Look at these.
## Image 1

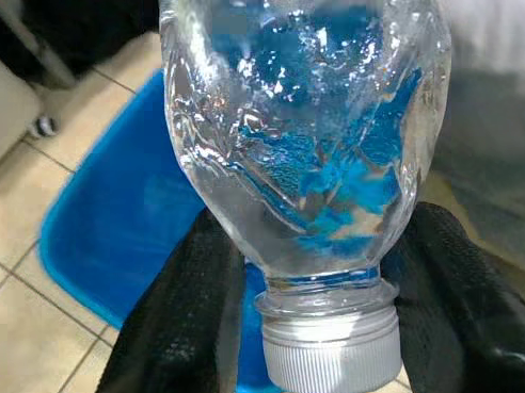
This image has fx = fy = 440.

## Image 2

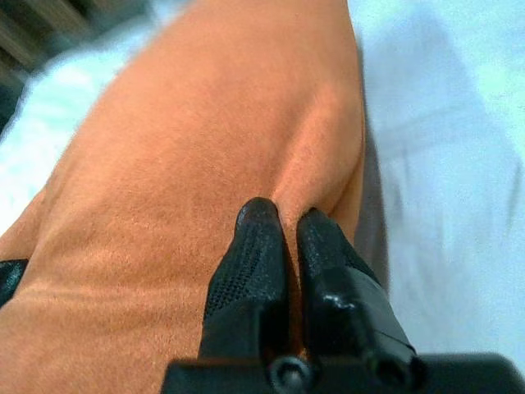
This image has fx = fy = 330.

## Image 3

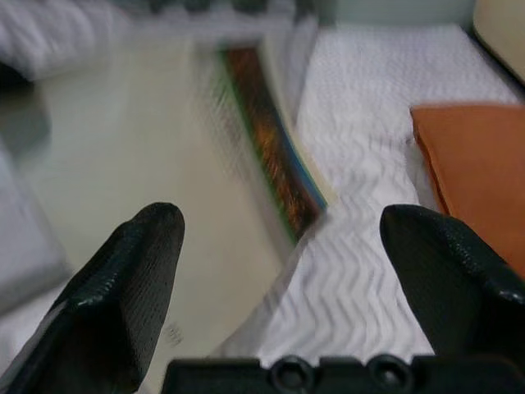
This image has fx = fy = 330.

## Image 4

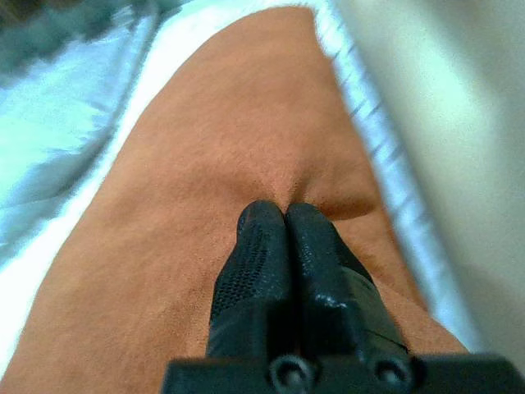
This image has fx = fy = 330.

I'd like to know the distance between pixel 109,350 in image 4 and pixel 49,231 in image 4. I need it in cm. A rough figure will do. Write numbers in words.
forty-three centimetres
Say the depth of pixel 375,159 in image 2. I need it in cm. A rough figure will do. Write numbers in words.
twenty-four centimetres
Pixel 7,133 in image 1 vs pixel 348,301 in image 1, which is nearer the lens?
pixel 348,301 in image 1
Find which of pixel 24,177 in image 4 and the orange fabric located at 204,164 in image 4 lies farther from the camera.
pixel 24,177 in image 4
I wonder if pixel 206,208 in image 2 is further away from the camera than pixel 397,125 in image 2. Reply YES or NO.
NO
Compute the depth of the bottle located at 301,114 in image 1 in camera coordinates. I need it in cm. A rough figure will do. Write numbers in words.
seven centimetres
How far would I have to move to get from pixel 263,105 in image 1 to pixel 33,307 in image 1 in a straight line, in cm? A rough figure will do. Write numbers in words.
eighty-three centimetres
